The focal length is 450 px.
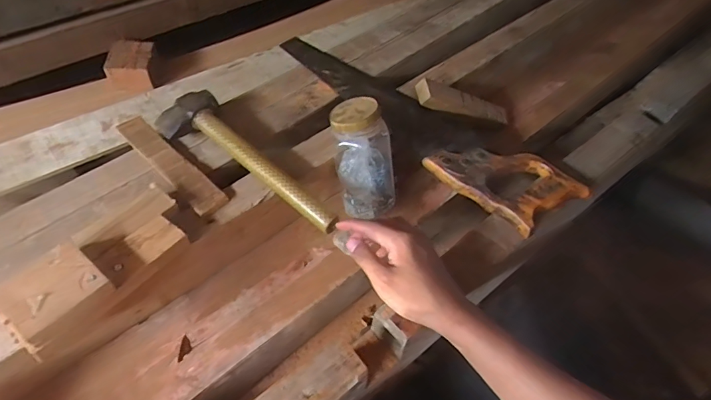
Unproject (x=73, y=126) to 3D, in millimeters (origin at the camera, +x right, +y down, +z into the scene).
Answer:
(-507, -132, 815)

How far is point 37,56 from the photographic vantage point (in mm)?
886

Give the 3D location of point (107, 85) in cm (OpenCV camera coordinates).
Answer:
(-49.4, -22.8, 90.2)

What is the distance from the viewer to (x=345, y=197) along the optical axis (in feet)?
2.07

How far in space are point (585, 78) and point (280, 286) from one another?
58.2 centimetres

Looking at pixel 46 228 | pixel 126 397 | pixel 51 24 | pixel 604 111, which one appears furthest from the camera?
pixel 51 24

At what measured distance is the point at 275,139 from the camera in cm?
65.0

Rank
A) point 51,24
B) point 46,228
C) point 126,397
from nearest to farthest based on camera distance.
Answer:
point 126,397, point 46,228, point 51,24

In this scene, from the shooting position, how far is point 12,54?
86.0 cm

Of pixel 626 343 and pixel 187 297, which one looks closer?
pixel 187 297

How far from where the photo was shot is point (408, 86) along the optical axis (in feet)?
2.27

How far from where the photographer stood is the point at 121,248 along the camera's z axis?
498 mm

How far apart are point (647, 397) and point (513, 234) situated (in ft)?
1.83

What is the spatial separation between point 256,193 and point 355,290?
0.580 ft

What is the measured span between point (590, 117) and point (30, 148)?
3.232ft

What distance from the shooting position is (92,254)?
19.05 inches

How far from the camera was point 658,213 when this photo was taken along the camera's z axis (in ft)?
3.07

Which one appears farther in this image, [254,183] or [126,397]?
[254,183]

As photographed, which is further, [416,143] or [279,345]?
[416,143]

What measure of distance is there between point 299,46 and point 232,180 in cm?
31.5

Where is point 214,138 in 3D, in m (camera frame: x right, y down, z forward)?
(-0.191, -0.084, 0.616)

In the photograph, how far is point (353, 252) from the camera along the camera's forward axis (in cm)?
49.2

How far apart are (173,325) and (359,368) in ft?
0.81
